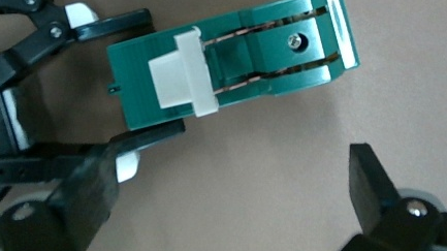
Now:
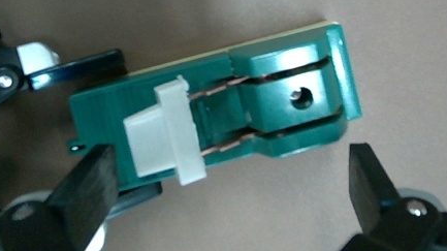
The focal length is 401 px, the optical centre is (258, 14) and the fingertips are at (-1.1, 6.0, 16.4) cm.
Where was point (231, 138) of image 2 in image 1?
[240, 80]
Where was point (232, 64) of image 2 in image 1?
[239, 16]
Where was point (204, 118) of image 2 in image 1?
[216, 62]
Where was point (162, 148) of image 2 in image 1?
[180, 85]
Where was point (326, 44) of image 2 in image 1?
out of view
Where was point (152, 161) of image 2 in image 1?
[172, 96]
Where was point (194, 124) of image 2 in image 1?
[207, 65]
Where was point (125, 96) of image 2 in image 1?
[151, 45]
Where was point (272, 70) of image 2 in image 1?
[272, 19]
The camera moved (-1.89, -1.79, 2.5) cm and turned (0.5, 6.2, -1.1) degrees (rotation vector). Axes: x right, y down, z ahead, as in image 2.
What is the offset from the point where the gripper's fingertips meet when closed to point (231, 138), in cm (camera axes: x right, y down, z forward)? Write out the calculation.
Match in image 1: (240, 80)
Lens distortion: small
Corrected for the turn = (240, 80) rotated by (-0.5, -6.2, 1.1) degrees = (195, 84)
Shift in y = 84 - 138 = -54 px
Pixels from centre = 84 - 14 = 70 px
Depth = (focal length × move down - pixels from centre × move ahead) / shift = (401 × (-1.79) - 70 × 2.5) / (-54) = (-717.79 - 175) / (-54) = -892.79 / (-54) = 16.5 cm
Right of the camera = (x - centre x) × depth / focal length = (231 - 258) × 16.5 / 401 = -1.1 cm
Down from the camera = (y - centre y) × depth / focal length = (138 - 14) × 16.5 / 401 = 5.1 cm
From the fingertips = (right, down, depth) - fingertips = (-1.1, 5.1, 16.5) - (-1.1, 6.0, 16.4) = (0.0, -0.9, 0.1) cm
Would closing now pinch that exact spot? yes
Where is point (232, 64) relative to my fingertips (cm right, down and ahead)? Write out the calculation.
Match in image 1: (239, 16)
Lens distortion: small
Corrected for the turn = (239, 16) rotated by (-0.5, -6.2, 1.1) degrees = (195, 19)
Shift in y = 19 - 64 = -45 px
Pixels from centre = 19 - 14 = 5 px
Depth = (focal length × move down - pixels from centre × move ahead) / shift = (401 × (-1.79) - 5 × 2.5) / (-45) = (-717.79 - 12.5) / (-45) = -730.29 / (-45) = 16.2 cm
Right of the camera = (x - centre x) × depth / focal length = (232 - 258) × 16.2 / 401 = -1.1 cm
Down from the camera = (y - centre y) × depth / focal length = (64 - 14) × 16.2 / 401 = 2.0 cm
From the fingertips = (right, down, depth) - fingertips = (-1.1, 2.0, 16.2) - (-1.1, 6.0, 16.4) = (0.0, -4.0, -0.2) cm
Would closing now pinch that exact spot? no
